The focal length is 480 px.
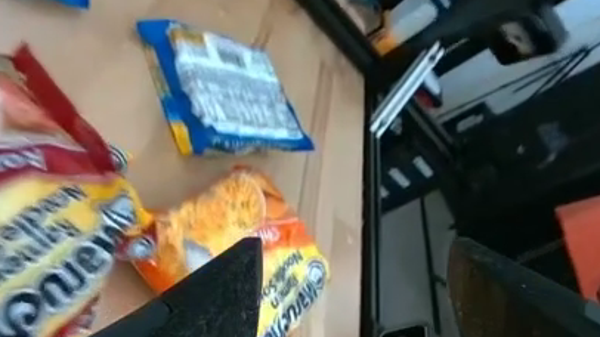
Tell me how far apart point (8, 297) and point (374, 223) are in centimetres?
40.6

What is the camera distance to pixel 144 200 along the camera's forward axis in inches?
11.53

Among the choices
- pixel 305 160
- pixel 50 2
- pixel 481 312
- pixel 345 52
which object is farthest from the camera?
pixel 345 52

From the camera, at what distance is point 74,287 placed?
16.5cm

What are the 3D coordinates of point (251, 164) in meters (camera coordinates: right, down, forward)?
(-0.039, -0.003, 0.394)

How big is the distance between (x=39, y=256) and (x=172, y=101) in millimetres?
199

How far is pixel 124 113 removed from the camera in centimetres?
31.4

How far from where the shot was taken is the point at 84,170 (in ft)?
0.638

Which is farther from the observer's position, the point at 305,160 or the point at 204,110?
the point at 305,160

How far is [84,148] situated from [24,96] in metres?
0.032

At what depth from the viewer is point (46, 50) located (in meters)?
0.290

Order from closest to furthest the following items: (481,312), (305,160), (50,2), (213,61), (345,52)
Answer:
(481,312)
(50,2)
(213,61)
(305,160)
(345,52)

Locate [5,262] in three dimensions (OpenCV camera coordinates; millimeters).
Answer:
(-93, 30, 152)

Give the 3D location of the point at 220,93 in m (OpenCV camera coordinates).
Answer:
(-0.058, -0.055, 0.353)

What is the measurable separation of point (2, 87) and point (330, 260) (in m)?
0.293

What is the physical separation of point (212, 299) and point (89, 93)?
0.262m

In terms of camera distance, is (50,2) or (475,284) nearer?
(475,284)

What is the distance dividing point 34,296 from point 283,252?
0.179 meters

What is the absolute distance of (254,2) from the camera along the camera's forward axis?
0.541 meters

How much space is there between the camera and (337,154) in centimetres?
52.6

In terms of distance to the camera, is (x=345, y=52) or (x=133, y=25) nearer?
(x=133, y=25)

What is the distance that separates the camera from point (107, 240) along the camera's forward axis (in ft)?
0.596

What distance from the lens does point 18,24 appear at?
0.928 feet
